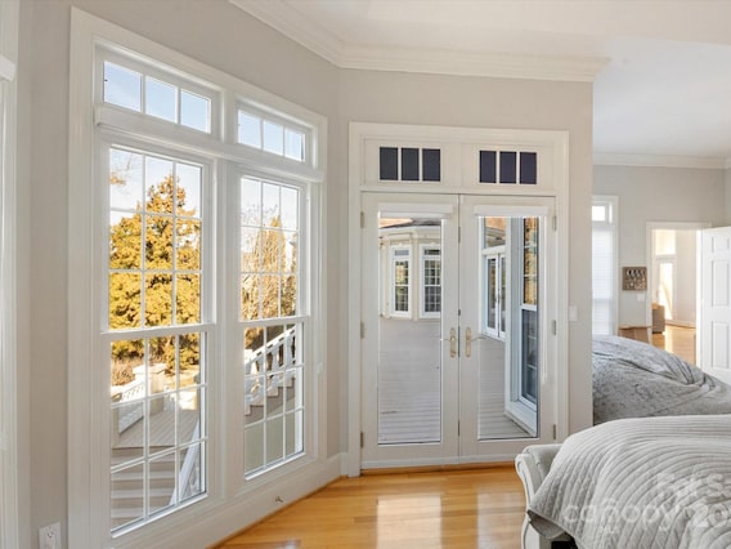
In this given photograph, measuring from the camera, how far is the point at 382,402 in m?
3.38

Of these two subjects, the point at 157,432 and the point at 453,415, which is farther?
the point at 453,415

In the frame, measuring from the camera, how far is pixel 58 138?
6.12 ft

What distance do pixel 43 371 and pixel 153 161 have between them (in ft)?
3.42

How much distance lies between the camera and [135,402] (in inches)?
85.3

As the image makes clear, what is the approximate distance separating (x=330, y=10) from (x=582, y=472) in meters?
2.74

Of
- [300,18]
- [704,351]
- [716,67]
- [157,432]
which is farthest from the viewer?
[704,351]

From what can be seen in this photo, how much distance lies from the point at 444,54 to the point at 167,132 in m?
2.02

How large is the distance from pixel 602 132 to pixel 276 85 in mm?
3856

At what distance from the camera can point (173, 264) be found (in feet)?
7.67

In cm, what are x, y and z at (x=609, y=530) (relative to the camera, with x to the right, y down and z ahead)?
(76, 80, 141)

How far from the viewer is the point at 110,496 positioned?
6.74 ft

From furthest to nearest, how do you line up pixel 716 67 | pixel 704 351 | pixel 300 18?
pixel 704 351
pixel 716 67
pixel 300 18

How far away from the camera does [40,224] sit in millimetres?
1822

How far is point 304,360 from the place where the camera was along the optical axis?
10.1ft

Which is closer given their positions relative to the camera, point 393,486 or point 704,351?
point 393,486

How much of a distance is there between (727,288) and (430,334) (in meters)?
4.54

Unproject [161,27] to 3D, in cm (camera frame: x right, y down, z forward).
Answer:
(-97, -117, 221)

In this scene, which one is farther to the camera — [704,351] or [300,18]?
[704,351]

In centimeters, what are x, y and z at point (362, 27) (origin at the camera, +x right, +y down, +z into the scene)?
(-2, -158, 294)

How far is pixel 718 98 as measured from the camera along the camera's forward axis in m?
3.99

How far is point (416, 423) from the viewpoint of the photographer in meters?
3.43

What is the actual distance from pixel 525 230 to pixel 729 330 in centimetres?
404
